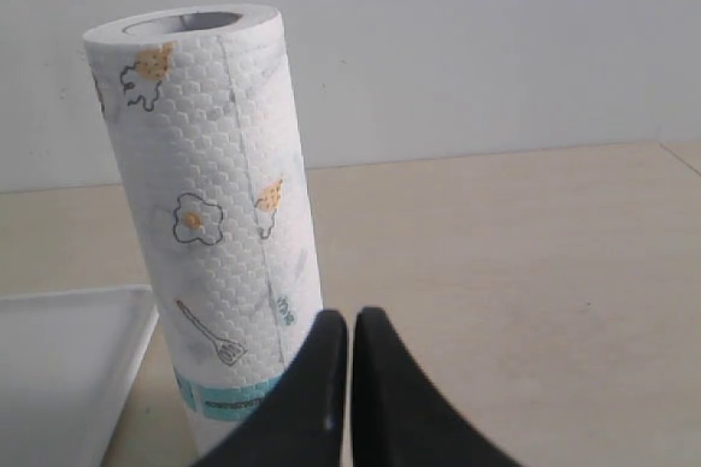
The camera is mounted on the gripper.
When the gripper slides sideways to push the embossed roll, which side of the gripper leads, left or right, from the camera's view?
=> Left
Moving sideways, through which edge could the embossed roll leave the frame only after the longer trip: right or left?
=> Right
